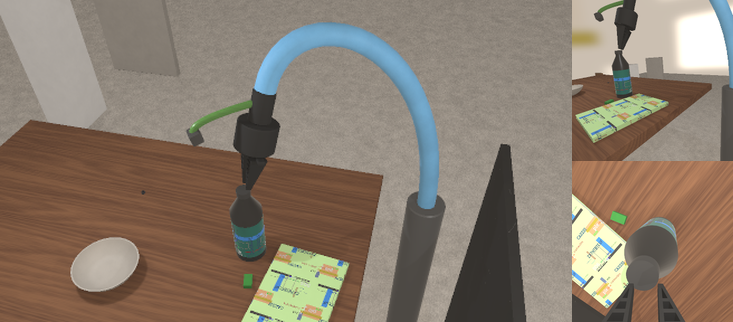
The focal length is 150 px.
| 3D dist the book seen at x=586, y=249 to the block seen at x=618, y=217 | 10.3 centimeters |
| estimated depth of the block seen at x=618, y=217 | 31.2 centimeters |
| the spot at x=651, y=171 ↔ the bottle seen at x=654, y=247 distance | 18.8 centimeters |
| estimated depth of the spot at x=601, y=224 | 32.0 centimeters |
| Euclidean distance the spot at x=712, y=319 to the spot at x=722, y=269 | 12.4 centimeters |
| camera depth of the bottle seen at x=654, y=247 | 16.4 centimeters |
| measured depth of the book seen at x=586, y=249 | 33.8 centimeters |
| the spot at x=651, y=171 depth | 29.2 centimeters |
